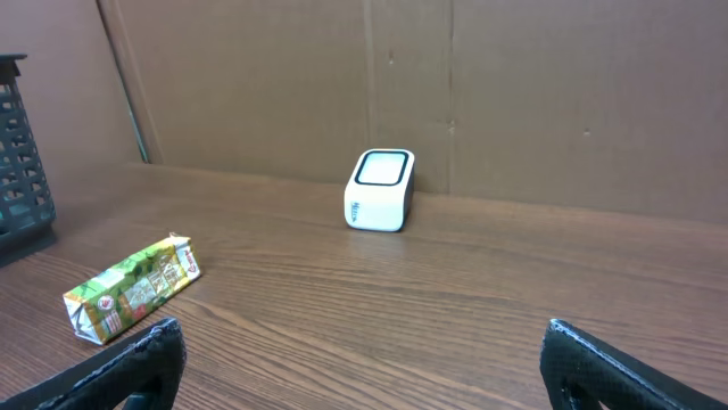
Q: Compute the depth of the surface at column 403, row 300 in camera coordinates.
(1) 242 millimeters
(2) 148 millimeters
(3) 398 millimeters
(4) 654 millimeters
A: (3) 398 millimeters
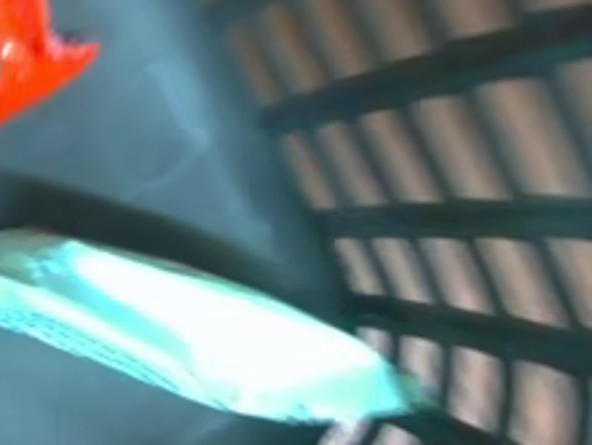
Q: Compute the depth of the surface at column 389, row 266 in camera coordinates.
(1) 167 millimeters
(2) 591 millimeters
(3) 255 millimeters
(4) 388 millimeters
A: (3) 255 millimeters
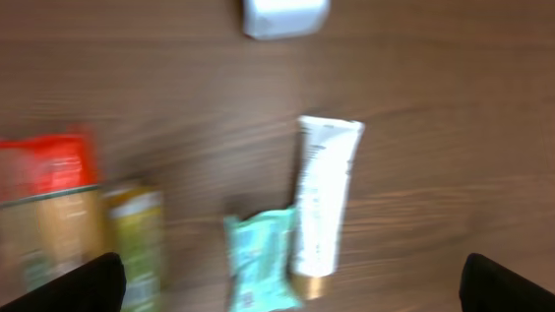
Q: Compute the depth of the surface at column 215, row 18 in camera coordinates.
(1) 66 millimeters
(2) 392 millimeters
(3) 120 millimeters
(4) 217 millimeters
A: (2) 392 millimeters
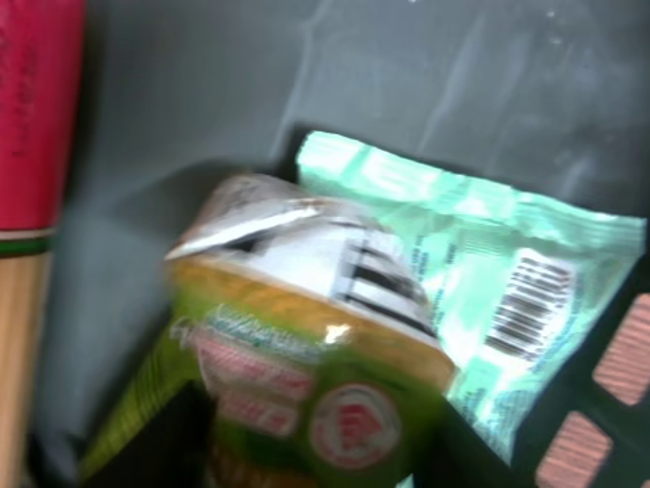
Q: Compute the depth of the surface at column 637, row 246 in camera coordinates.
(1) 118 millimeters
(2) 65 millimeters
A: (1) 118 millimeters
